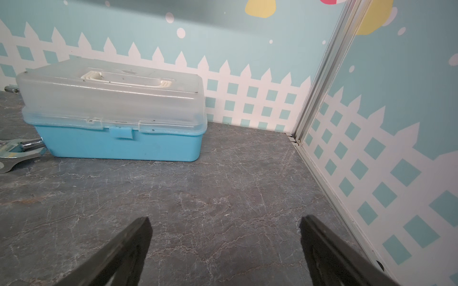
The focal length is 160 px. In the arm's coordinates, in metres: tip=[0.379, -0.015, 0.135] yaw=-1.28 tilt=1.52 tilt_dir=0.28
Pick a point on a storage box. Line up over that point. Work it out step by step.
Storage box: at (101, 109)
Spot straight below the gripper: below the image
Offset right in the image ~ -0.195 m
Offset up in the image ~ 0.178 m
Image right, in the arm's axes = (cos(yaw), sin(yaw)) = (cos(-1.28), sin(-1.28)) = (0.287, -0.958)
Image up, in the arm's axes = (-sin(yaw), cos(yaw)) = (0.958, 0.287)
Move = offset right * image right + offset up * image up = -0.195 * (0.287, -0.958) + 0.178 * (0.958, 0.287) = (0.115, 0.238) m
Goal = tip + move = (0.379, -0.015) + (0.115, 0.238) = (0.494, 0.223) m
Distance to move = sqrt(0.115**2 + 0.238**2) = 0.264 m
Lined up already (within 0.02 m)? 0.264 >= 0.02, so no
